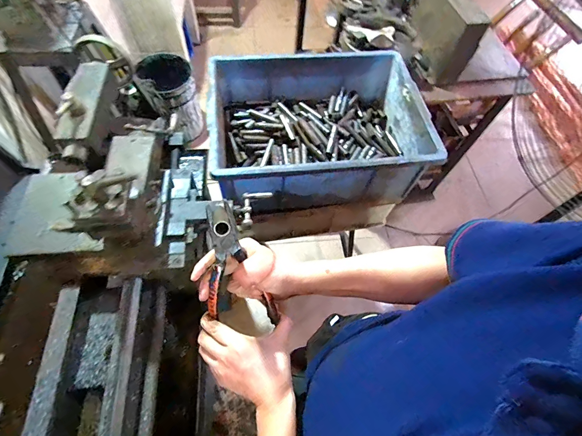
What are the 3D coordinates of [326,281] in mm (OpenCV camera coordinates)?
(43, 78, 385)

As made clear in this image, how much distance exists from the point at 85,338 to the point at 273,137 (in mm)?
537

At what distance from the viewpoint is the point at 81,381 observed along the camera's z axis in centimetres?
47.1

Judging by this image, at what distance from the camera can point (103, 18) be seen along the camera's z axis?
4.714 ft

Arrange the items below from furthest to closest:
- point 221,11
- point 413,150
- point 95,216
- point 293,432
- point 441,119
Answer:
point 221,11, point 441,119, point 413,150, point 95,216, point 293,432

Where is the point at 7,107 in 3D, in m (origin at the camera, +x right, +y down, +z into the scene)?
(-0.993, -0.387, 1.107)

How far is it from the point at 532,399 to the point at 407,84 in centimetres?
75.7

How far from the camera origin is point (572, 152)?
1.746 m

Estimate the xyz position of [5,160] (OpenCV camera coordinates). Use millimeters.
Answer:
(-666, -134, 736)

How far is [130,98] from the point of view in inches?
55.28

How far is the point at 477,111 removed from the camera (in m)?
1.577

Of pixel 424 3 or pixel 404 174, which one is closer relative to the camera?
pixel 404 174

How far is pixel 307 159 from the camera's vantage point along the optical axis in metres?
0.731

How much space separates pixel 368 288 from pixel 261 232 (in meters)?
0.559

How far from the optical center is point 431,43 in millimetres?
1038

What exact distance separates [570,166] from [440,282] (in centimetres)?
204.5

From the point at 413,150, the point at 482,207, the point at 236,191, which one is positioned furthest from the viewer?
the point at 482,207

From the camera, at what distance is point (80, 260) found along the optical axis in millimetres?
496

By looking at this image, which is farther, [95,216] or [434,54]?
[434,54]

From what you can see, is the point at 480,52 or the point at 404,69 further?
the point at 480,52

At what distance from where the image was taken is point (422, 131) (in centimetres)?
71.1

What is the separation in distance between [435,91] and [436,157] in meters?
0.594

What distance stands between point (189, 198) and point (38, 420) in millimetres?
373
